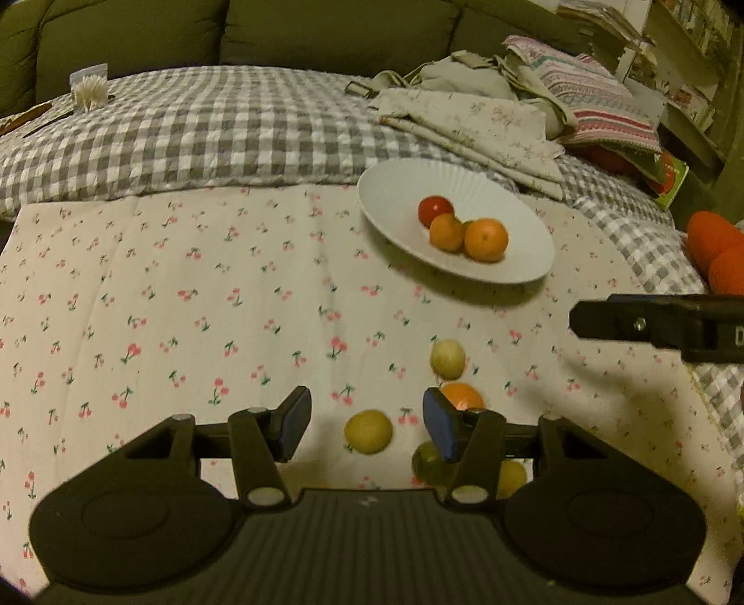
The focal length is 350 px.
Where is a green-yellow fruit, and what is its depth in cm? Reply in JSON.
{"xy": [448, 353], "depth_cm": 23.2}
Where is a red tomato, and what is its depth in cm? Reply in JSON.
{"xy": [432, 206], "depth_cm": 33.5}
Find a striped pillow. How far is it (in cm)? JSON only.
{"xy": [608, 114], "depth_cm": 48.3}
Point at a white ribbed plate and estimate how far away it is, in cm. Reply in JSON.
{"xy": [394, 187], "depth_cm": 35.0}
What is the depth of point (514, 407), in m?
0.230
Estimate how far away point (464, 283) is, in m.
0.309
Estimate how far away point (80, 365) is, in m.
0.183
